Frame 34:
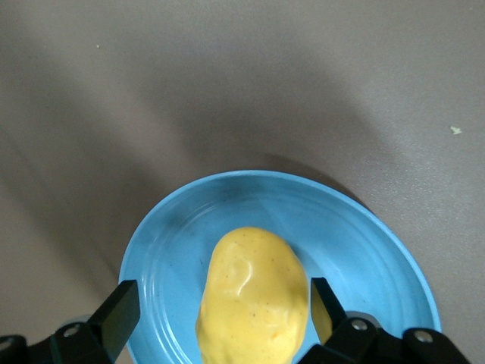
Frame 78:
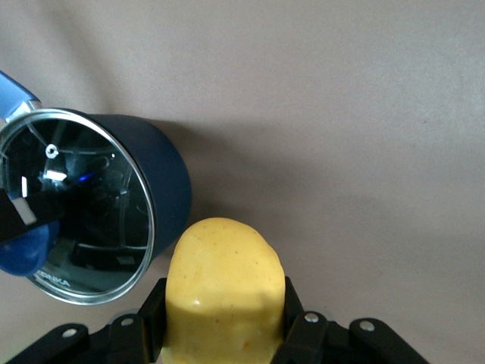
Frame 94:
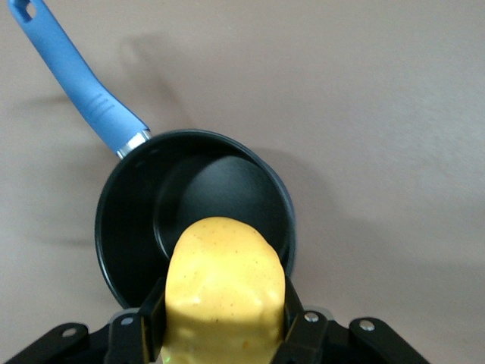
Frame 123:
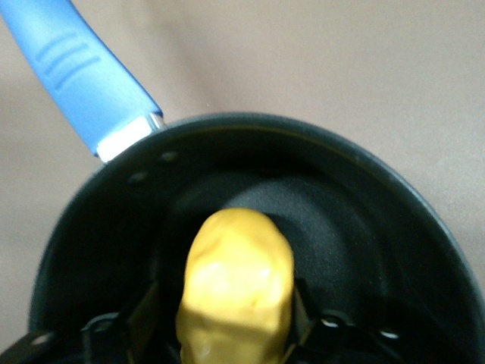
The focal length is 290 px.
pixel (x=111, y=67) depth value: 12.1 cm
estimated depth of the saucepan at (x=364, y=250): 16.7 cm
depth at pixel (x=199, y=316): 13.2 cm
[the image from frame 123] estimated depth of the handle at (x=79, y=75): 11.9 cm
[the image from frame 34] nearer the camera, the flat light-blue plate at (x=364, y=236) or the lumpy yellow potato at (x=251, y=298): The lumpy yellow potato
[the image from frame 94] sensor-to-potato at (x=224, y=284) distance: 11.5 cm
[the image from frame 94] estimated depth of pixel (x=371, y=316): 27.0 cm
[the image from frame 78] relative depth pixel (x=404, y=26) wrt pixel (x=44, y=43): -8.0 cm
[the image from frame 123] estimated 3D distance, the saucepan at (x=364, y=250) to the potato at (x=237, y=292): 8.1 cm
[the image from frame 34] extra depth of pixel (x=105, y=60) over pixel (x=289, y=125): 3.0 cm
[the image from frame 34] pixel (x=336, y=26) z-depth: 16.0 cm
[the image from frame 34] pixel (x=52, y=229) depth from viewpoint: 23.9 cm
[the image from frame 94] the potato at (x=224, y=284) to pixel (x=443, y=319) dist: 24.6 cm
